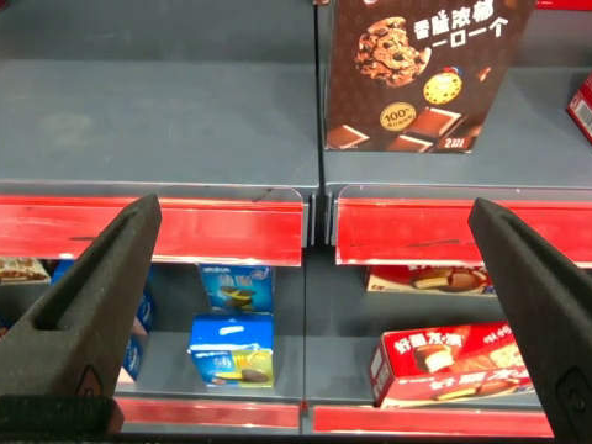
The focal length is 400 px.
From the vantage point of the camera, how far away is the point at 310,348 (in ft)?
1.83

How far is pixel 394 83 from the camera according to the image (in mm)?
208

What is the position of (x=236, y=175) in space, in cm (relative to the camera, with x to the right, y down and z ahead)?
(-3.4, -2.7, 23.2)

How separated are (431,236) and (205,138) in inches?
5.80

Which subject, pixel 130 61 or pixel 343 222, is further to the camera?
pixel 130 61

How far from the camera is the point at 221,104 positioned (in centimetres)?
27.5

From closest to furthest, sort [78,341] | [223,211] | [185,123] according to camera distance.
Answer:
1. [78,341]
2. [223,211]
3. [185,123]

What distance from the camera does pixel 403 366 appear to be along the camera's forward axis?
17.55 inches

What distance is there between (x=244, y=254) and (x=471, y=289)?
1.539 ft

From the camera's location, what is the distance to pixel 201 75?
297 millimetres

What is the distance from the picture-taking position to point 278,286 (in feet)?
2.02

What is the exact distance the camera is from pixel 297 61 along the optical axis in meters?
0.31

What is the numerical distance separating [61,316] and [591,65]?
37.7 centimetres

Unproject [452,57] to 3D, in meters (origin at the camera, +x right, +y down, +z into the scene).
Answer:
(0.076, -0.080, 0.197)

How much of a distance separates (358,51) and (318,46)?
151 millimetres

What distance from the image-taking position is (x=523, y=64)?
0.31 meters

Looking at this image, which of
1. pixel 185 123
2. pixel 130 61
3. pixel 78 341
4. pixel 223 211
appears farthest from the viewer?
pixel 130 61

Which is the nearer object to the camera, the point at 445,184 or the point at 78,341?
the point at 78,341

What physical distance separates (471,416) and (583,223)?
0.37m

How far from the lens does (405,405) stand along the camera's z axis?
494mm

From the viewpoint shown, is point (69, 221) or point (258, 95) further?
point (258, 95)

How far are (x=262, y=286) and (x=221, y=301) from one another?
0.07 metres

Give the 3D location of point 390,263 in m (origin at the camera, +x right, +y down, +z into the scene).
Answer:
(0.054, 0.024, 0.235)
